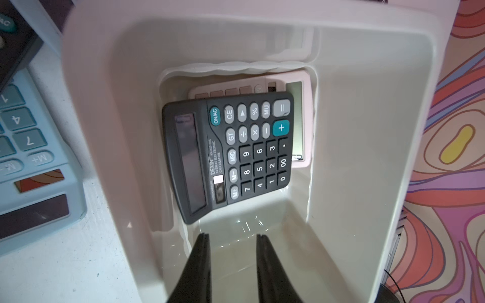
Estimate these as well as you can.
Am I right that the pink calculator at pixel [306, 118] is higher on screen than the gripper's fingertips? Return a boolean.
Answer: true
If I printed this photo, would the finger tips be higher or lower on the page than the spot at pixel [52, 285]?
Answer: higher
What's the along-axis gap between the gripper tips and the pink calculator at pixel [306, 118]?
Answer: 15.5 centimeters
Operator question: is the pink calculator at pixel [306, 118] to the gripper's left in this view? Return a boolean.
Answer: false
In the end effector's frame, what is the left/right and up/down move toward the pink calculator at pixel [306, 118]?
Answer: 8.4 centimeters to the right; 2.0 centimeters up
